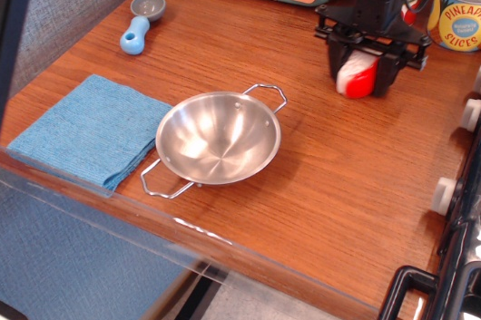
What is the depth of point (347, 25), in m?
0.469
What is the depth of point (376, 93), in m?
0.491
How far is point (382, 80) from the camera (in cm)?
47.8
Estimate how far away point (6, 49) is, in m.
0.165
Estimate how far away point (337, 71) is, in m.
0.499
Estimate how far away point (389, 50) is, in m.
0.464
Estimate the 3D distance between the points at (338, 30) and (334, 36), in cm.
0.8
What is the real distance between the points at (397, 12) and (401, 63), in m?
0.045
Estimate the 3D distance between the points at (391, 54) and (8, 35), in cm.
34.8
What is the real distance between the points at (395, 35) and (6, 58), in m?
0.345
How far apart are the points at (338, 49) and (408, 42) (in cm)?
6.3
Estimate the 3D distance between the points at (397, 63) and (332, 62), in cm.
5.9
